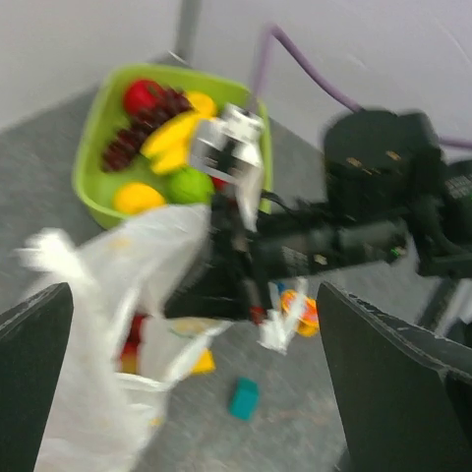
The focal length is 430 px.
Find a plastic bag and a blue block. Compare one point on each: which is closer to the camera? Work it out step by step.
Plastic bag: pixel (121, 270), depth ≈ 37.6 cm
Blue block: pixel (246, 395), depth ≈ 51.1 cm
Compare the depths: 37.6 < 51.1
Closer: plastic bag
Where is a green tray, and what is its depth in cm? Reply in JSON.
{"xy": [98, 184], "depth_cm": 66.8}
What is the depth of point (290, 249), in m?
0.317
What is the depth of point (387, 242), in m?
0.308
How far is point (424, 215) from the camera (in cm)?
28.5
